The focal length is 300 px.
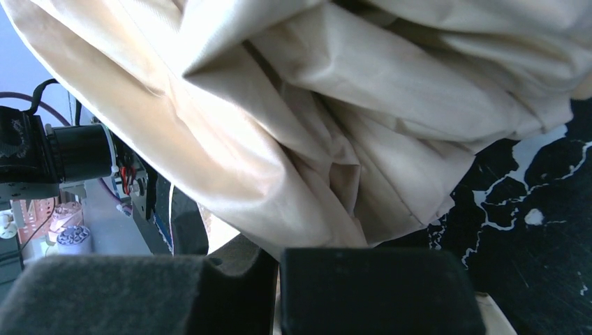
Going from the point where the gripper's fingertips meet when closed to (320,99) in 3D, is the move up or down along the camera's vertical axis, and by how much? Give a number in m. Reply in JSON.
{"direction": "up", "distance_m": 0.038}

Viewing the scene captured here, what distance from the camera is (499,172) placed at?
8.6cm

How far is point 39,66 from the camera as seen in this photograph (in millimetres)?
523

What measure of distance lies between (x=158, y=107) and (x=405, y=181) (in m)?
0.074

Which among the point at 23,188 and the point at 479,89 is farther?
the point at 23,188

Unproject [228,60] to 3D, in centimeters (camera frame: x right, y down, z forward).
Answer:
(-1.6, -2.5, 7.0)

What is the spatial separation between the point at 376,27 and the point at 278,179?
0.138 ft

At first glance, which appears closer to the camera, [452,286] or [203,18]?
[452,286]

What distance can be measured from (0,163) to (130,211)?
154 mm

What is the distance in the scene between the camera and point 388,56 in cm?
6.8

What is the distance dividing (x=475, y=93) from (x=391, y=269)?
0.189 feet

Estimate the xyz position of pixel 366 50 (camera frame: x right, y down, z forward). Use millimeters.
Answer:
(16, -27, 68)

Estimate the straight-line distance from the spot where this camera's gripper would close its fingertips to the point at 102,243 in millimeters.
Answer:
594

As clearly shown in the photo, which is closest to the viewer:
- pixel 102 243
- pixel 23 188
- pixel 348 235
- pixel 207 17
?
pixel 207 17

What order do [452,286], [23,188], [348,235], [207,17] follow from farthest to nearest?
[23,188] → [348,235] → [207,17] → [452,286]

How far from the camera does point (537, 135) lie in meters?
0.078

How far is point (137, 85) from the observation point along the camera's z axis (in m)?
0.086

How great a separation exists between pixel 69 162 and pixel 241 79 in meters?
0.326

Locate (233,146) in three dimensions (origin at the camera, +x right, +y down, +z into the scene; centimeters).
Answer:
(-1.6, -0.6, 7.9)

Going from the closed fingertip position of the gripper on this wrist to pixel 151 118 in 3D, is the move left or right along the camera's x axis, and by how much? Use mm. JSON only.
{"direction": "left", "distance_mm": 32}

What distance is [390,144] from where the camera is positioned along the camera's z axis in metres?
0.086

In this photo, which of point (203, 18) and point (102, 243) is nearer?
point (203, 18)

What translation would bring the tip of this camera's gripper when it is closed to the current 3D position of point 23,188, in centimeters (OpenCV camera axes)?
(-24.8, -0.1, 13.1)

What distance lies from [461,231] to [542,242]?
0.021 m

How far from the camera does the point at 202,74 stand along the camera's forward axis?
0.220 feet

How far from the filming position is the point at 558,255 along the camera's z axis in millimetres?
80

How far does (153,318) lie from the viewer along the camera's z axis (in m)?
0.030
